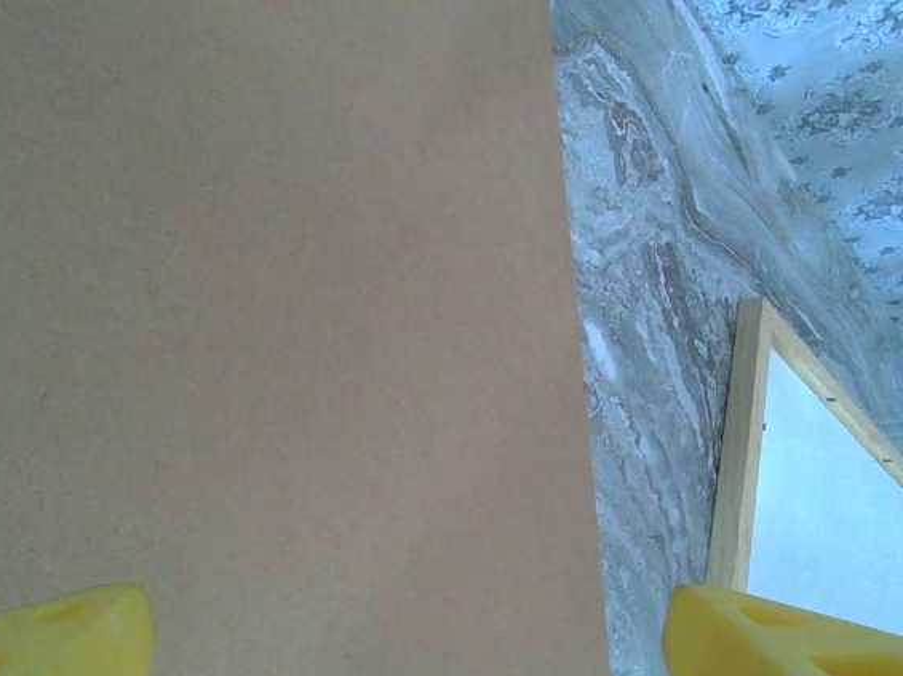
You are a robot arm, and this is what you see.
Query: If the gripper moves 200 mm in the direction it points, is it still short of the brown backing board @ (232, 320), or not? (yes/no)
Result: no
Query: For alignment with the brown backing board @ (232, 320), is a left correction of the hand required? (yes/no)
Result: yes
